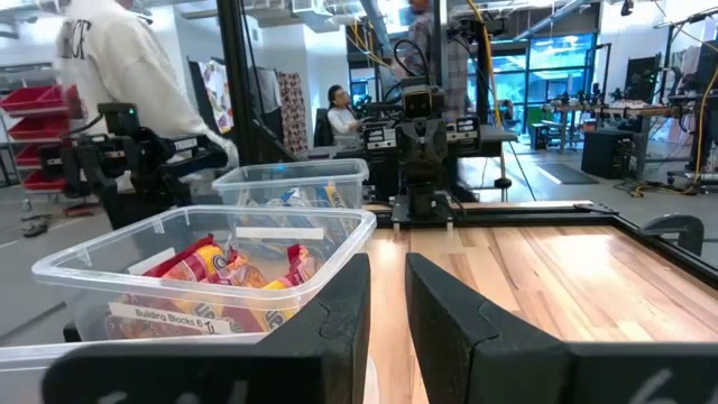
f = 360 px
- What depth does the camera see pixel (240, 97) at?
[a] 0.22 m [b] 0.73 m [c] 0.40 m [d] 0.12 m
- [b]
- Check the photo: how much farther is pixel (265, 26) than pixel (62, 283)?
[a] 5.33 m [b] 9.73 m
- [a]
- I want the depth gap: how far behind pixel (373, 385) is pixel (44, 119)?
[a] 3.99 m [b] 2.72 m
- [a]
